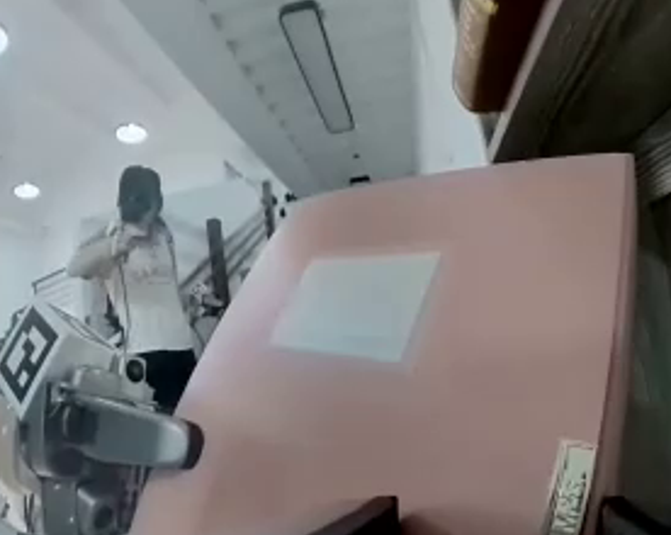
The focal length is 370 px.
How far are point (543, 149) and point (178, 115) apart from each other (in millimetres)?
4295

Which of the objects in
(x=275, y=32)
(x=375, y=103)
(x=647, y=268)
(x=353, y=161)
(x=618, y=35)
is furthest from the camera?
(x=353, y=161)

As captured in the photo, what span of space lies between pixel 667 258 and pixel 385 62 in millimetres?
2796

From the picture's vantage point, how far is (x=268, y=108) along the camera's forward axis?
3.01 metres

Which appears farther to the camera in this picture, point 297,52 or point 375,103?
point 375,103

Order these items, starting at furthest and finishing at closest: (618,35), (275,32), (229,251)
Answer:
(229,251) > (275,32) > (618,35)

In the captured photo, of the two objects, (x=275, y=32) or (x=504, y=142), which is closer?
(x=504, y=142)

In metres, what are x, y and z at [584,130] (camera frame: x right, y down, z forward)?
(0.159, -0.102, 0.207)

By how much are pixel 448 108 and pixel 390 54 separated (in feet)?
5.14

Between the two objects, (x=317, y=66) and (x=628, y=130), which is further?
(x=317, y=66)

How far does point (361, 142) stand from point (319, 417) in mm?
3718

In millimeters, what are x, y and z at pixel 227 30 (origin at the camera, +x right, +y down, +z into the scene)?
(-735, -1409, 2219)

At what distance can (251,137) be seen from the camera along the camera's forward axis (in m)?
3.10

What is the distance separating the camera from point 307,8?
1737 mm

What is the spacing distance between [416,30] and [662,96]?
2004 mm

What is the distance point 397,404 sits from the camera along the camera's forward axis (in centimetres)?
11.8

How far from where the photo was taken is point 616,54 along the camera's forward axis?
5.27 inches

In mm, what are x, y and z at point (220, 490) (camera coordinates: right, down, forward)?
(-55, 91, 149)

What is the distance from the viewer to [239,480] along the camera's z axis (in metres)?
0.14

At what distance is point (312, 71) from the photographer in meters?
2.19

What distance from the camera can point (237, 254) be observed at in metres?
5.58

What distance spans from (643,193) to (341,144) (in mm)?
3623

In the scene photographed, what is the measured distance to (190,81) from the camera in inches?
91.00
